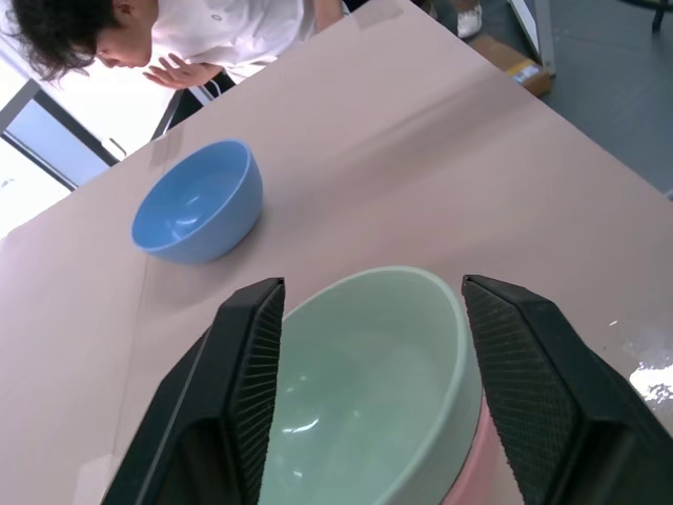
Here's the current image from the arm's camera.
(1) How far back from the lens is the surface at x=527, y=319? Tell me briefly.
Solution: About 0.071 m.
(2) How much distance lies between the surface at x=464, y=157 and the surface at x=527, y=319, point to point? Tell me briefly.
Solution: Close to 0.266 m.
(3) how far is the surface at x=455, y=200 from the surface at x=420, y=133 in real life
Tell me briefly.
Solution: Straight line: 0.095 m.
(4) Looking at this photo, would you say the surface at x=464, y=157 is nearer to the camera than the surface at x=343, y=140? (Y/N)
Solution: Y
